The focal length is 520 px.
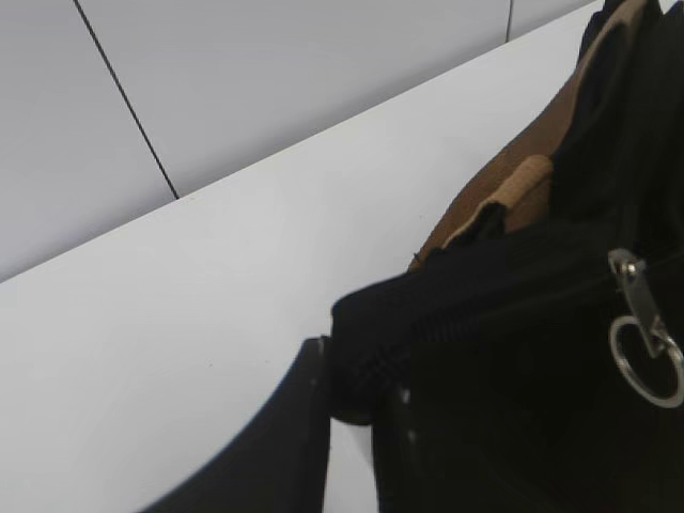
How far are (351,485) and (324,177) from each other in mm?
223

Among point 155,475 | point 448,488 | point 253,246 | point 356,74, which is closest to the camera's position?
point 448,488

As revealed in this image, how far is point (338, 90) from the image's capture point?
0.480 m

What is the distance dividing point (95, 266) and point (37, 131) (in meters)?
0.100

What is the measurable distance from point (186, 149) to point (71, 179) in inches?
3.46

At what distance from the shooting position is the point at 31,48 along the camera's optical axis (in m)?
0.329

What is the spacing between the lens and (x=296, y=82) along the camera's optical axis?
45.3 centimetres

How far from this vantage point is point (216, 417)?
0.285 meters

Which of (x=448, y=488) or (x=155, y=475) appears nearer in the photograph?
(x=448, y=488)

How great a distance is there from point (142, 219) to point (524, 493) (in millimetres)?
368

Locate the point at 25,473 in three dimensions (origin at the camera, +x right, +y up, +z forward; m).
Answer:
(-0.170, -0.123, 0.280)

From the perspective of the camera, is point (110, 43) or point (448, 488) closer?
point (448, 488)

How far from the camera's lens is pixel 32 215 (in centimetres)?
39.5

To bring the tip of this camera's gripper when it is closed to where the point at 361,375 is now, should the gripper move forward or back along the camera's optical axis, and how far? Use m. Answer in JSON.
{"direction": "back", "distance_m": 0.027}

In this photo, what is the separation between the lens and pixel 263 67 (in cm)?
42.9

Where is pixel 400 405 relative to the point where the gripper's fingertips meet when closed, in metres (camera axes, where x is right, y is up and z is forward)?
(0.007, 0.005, -0.032)

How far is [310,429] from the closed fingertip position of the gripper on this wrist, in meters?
0.039

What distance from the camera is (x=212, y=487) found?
0.213ft

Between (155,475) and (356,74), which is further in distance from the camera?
(356,74)

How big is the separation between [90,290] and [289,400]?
1.008ft

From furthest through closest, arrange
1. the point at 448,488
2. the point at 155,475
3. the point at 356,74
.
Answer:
the point at 356,74 > the point at 155,475 > the point at 448,488

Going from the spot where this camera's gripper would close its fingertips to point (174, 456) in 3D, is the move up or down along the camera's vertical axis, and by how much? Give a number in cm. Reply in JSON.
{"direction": "down", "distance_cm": 7.9}

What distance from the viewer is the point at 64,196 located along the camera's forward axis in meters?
0.399

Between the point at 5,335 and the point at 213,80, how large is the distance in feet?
0.756

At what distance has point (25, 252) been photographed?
402mm

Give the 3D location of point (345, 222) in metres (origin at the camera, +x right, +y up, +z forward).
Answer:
(0.000, 0.013, 0.369)

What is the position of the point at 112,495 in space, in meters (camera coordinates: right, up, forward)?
(-0.117, -0.128, 0.267)
